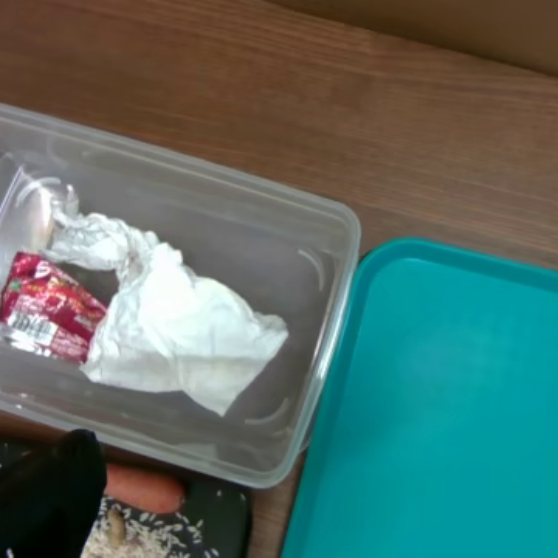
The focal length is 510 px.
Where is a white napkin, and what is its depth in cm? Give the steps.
Position in the image: (183, 340)
Endpoints: (97, 381), (181, 255)
Size in the image = sqrt((181 - 97)**2 + (381 - 255)**2) = 151 px
True size ~ 10.7 cm
Distance from the camera = focal length * true size / size in the image = 510 * 10.7 / 151 = 36.1 cm
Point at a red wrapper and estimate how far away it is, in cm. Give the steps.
Position in the image: (53, 312)
Endpoints: (36, 352), (64, 272)
Size in the image = sqrt((64 - 36)**2 + (352 - 272)**2) = 85 px
True size ~ 6.7 cm
Distance from the camera = focal length * true size / size in the image = 510 * 6.7 / 85 = 40.2 cm
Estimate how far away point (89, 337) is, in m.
0.390
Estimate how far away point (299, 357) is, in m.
0.409
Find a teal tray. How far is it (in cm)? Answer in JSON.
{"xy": [510, 361], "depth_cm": 41.3}
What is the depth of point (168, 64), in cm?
45.8
